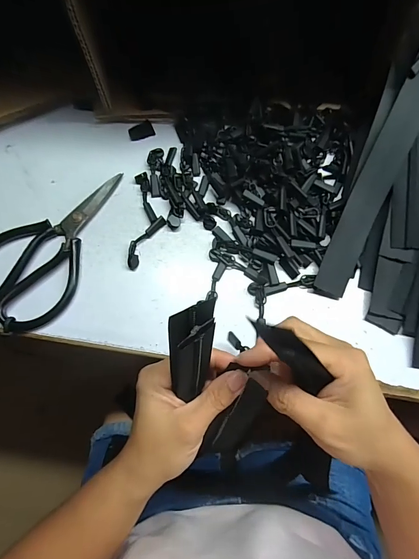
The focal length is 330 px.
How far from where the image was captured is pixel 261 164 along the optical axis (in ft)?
1.101

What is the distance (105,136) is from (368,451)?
0.382m

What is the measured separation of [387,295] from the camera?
0.308m

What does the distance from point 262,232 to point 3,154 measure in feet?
0.983

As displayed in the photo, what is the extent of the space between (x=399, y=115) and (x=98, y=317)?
340 millimetres

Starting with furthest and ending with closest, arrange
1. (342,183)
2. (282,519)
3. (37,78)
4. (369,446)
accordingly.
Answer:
(37,78) → (342,183) → (282,519) → (369,446)

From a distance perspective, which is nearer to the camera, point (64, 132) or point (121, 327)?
point (121, 327)

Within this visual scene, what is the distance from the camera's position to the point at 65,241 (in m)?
0.327

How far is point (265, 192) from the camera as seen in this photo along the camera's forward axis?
0.339 meters

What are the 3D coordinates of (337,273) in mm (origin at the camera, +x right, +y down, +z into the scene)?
(121, -6, 311)

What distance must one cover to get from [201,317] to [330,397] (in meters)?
0.097

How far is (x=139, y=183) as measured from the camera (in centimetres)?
35.0

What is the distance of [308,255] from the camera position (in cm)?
31.9

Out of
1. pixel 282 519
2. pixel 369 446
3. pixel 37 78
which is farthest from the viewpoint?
pixel 37 78

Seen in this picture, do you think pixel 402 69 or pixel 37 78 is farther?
pixel 37 78

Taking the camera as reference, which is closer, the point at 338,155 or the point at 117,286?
the point at 117,286

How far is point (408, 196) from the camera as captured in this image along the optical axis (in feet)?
1.011

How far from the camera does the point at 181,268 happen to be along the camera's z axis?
32.5cm

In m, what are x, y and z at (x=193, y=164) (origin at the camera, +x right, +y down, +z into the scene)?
(-0.017, -0.124, 0.353)

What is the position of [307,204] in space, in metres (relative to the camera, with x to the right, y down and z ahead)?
(0.098, -0.076, 0.331)

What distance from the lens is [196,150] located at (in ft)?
1.154

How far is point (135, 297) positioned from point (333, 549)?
29.2 cm
